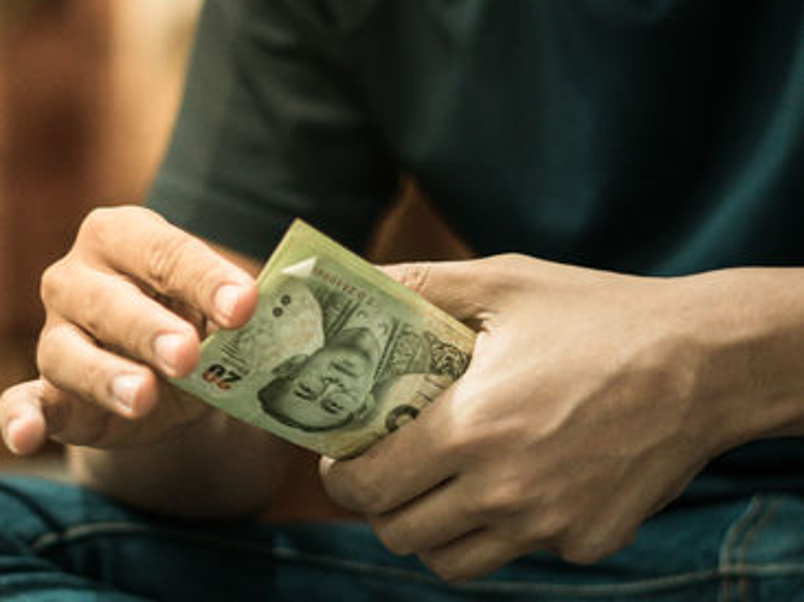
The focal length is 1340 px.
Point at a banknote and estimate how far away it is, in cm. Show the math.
Location: (330, 350)
Edge pixels: (176, 381), (473, 339)
Span in the image = √((473 − 176)² + (381 − 339)²) = 300 px
Actual span ≈ 10.4 cm
Distance = focal length × actual span ÷ span in the image = 1340 × 10.4 ÷ 300 = 46.5 cm
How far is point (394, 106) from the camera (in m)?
0.675
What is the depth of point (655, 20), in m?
0.591
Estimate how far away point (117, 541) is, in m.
0.593
